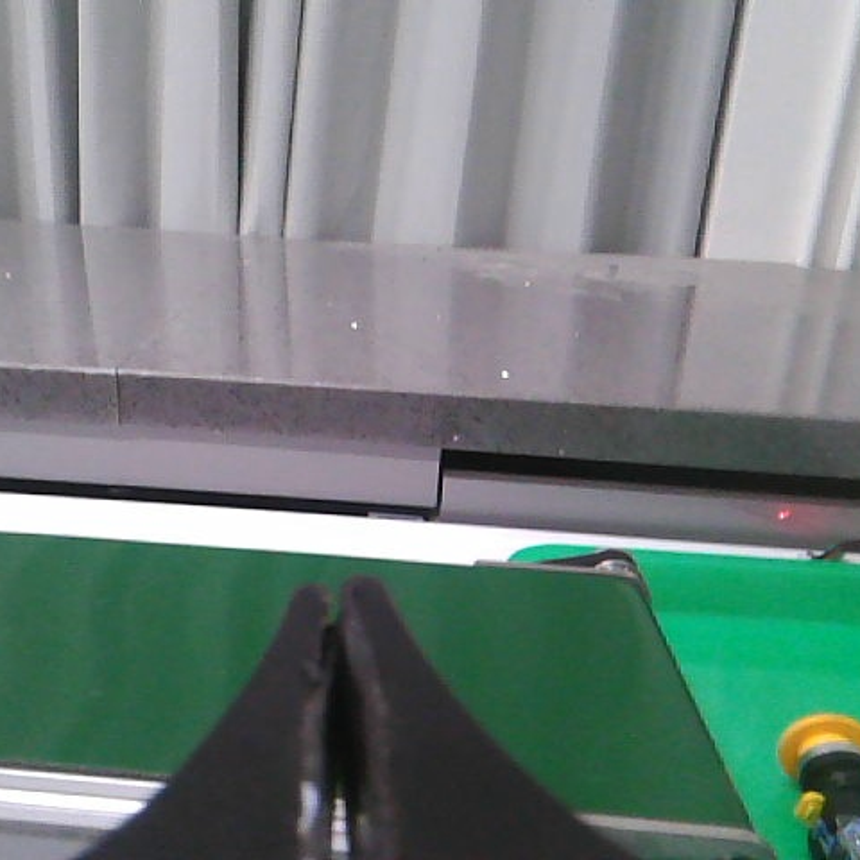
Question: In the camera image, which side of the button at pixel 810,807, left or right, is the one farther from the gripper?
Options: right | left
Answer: right

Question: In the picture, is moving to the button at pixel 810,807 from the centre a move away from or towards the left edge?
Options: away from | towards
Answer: away from

